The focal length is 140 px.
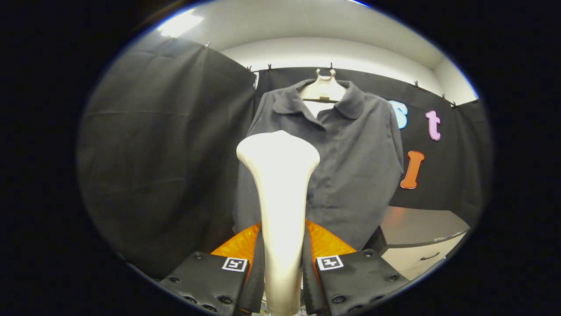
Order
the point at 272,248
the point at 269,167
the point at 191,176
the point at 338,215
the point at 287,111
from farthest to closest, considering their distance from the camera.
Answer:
1. the point at 191,176
2. the point at 287,111
3. the point at 338,215
4. the point at 269,167
5. the point at 272,248

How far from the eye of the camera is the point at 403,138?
30.81 inches

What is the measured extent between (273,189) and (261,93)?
55.25 inches

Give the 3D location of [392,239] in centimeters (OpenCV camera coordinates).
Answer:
(25.7, 20.8, 22.2)

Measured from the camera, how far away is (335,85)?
34.8 centimetres

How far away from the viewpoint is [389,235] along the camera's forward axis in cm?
24.3

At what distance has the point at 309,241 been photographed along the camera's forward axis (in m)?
0.096

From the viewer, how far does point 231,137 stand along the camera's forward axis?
3.234 ft

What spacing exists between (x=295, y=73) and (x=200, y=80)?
853 mm

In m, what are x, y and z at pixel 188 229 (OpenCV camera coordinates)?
(-0.575, 0.448, 0.619)

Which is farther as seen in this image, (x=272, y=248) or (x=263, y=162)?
(x=263, y=162)

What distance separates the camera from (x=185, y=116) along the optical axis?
59.6cm

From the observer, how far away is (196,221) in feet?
2.269

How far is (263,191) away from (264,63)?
5.649 feet

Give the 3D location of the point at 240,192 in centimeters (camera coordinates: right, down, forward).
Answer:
(-12.4, 9.2, 37.6)

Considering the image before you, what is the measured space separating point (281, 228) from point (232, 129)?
3.357ft

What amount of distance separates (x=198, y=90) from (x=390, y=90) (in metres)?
1.396

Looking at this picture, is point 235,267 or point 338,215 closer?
point 235,267

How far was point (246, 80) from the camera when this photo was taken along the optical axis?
1.077 meters

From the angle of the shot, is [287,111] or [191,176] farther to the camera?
[191,176]

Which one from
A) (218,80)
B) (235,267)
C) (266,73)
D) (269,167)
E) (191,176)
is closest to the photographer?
(235,267)

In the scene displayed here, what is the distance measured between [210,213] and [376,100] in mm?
1083

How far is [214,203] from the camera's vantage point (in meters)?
0.854
